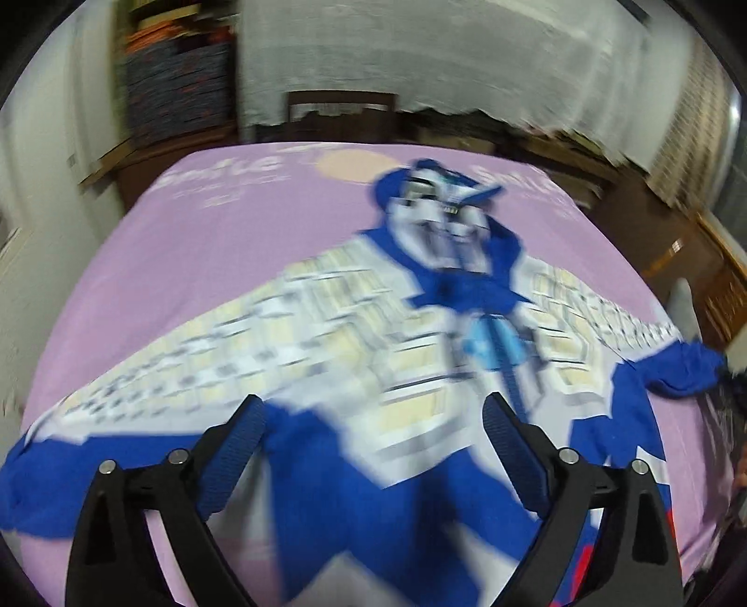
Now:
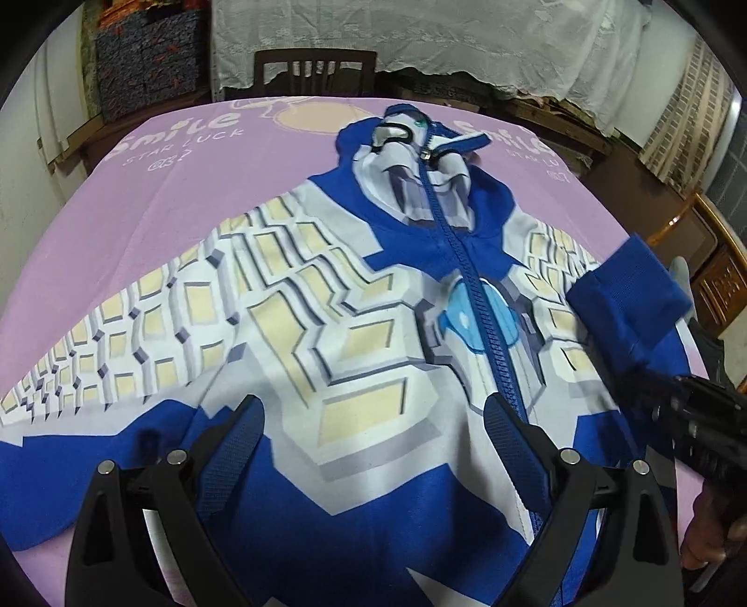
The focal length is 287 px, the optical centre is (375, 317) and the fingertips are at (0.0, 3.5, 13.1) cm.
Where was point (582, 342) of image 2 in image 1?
[578, 362]
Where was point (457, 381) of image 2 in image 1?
[478, 390]
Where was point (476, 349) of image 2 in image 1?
[490, 368]
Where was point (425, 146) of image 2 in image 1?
[447, 200]
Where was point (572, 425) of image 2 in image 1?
[568, 426]
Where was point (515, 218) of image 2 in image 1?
[522, 262]
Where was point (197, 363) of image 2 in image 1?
[281, 376]
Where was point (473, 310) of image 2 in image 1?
[488, 338]
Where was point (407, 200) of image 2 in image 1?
[436, 250]
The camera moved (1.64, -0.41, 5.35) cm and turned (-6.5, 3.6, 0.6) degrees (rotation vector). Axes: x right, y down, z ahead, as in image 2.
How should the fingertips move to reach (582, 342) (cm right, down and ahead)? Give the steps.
In image 1: (578, 362)
Lens distortion: too large to triangulate
Depth by eye ≈ 17.3 cm
Right of the camera ≈ 15.5 cm
Down from the camera ≈ 1.9 cm
From the fingertips = (right, down, depth) − fingertips = (15.5, 1.9, 17.3) − (0.0, 3.5, 13.1) = (15.5, -1.6, 4.2) cm
Between the fingers? no
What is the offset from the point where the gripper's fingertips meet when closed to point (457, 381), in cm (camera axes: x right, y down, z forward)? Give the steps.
In image 1: (478, 390)
Lens distortion: too large to triangulate
Depth by eye ≈ 14.3 cm
Right of the camera ≈ 4.3 cm
Down from the camera ≈ 3.4 cm
From the fingertips = (right, down, depth) − fingertips = (4.3, 3.4, 14.3) − (0.0, 3.5, 13.1) = (4.3, -0.1, 1.2) cm
Between the fingers? maybe
